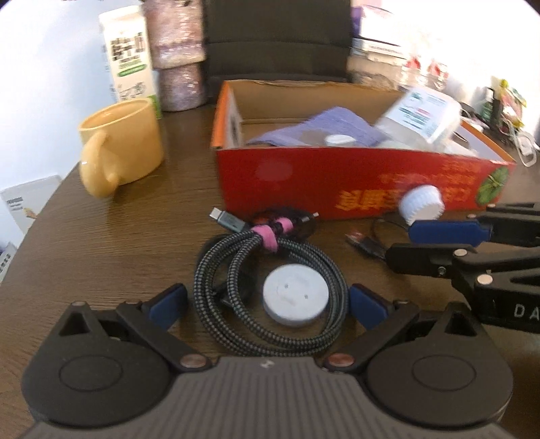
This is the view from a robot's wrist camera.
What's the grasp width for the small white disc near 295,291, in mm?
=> I'd put it at 40 mm.
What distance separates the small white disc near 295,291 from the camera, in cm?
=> I'd say 15 cm.
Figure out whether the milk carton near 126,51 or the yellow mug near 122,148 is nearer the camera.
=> It looks like the yellow mug is nearer.
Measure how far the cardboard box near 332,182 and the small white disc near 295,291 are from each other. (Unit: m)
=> Roughly 0.08 m.
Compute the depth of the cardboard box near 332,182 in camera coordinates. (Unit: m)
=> 0.17 m from the camera.
